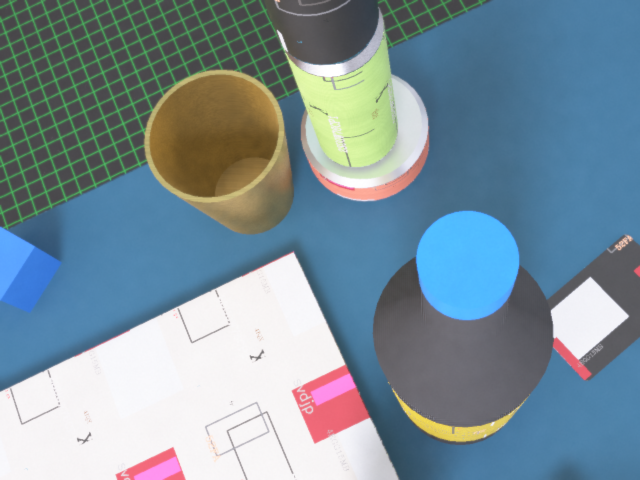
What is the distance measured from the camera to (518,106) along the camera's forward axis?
0.58 metres

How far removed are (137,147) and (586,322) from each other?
3.791ft

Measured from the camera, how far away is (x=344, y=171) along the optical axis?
55.0 cm

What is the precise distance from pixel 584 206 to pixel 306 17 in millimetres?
266

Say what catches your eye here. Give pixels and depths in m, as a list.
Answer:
- bottle (463, 330): 0.280 m
- cup (223, 150): 0.579 m

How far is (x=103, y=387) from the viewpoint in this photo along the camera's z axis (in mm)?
555

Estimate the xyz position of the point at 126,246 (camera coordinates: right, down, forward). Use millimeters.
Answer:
(-136, 5, 596)

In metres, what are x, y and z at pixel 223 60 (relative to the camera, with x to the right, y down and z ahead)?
(-0.180, -0.335, 1.576)

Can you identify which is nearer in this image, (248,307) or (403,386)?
(403,386)

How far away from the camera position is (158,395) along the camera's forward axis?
21.58 inches

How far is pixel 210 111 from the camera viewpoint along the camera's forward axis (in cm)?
53.8

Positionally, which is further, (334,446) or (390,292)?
(334,446)

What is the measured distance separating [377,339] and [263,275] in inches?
8.36

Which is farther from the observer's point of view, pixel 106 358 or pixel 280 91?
pixel 280 91

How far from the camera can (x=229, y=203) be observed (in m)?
0.49

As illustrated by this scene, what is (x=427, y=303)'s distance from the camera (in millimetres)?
276

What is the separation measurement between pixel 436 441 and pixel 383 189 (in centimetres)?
16.5

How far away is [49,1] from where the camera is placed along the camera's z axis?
1671mm
